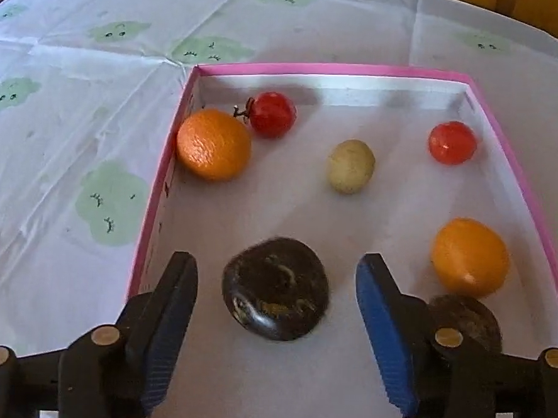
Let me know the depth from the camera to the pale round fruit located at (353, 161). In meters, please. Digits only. 0.191
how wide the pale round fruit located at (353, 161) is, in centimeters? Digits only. 2.7
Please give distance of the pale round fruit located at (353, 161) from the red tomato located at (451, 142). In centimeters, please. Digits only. 6.3
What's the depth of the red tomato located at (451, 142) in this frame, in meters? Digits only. 0.203
